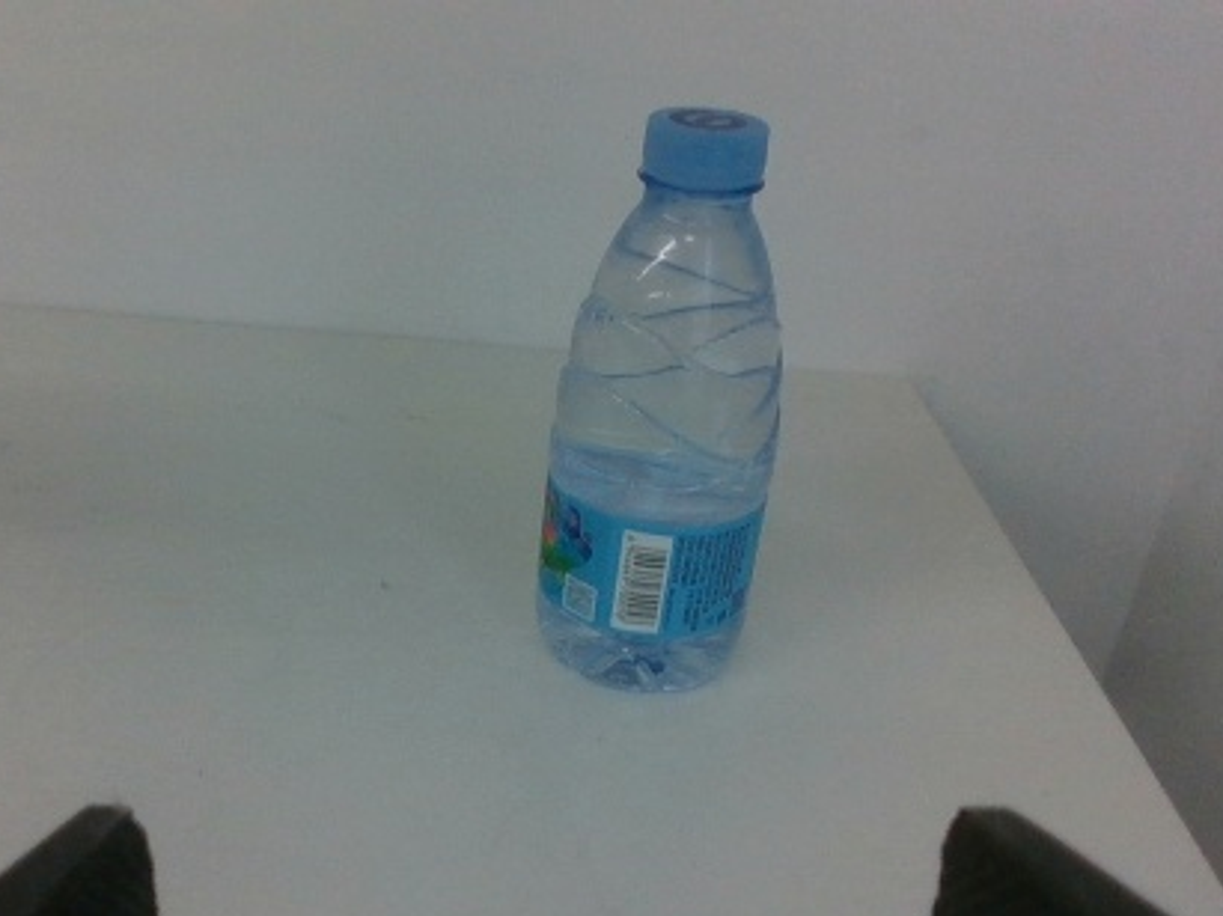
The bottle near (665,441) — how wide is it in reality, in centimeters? 6.2
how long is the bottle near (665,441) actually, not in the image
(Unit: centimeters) 16.8
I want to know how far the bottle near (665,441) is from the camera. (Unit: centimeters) 37.4
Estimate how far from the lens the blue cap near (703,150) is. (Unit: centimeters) 34.9
